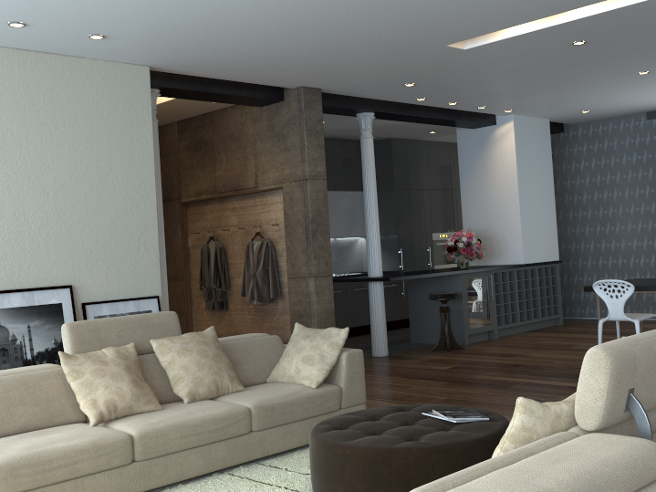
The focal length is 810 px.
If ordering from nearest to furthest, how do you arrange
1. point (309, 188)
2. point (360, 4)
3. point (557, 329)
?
point (360, 4)
point (309, 188)
point (557, 329)

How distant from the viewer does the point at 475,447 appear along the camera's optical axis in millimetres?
3813

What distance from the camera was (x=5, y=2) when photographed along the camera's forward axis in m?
5.21

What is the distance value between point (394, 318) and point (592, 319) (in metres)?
2.98

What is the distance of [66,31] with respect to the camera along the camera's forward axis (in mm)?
5924

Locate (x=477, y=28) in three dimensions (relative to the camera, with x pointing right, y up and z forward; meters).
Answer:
(1.21, 1.75, 6.45)

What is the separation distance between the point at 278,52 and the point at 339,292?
539 cm

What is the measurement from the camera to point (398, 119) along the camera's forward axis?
1019 centimetres

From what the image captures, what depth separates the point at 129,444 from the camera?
4.39 metres

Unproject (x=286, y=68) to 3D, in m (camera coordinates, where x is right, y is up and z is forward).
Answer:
(-0.39, 1.65, 7.51)

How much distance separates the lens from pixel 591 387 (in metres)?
2.43

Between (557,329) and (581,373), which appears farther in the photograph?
(557,329)

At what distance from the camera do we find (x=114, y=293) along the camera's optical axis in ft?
22.3

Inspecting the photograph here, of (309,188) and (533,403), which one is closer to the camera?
(533,403)

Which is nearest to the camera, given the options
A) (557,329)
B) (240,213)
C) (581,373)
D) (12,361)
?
(581,373)

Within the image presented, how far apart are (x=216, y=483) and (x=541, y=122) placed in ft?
27.5

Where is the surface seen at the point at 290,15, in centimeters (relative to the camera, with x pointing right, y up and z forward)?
(-27, 167, 580)

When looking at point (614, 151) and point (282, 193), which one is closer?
point (282, 193)

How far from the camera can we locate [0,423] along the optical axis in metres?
4.46

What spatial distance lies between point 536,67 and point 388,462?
5.41 m

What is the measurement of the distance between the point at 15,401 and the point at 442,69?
511 cm

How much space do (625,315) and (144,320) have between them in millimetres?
5049

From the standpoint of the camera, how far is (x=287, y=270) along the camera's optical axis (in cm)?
860
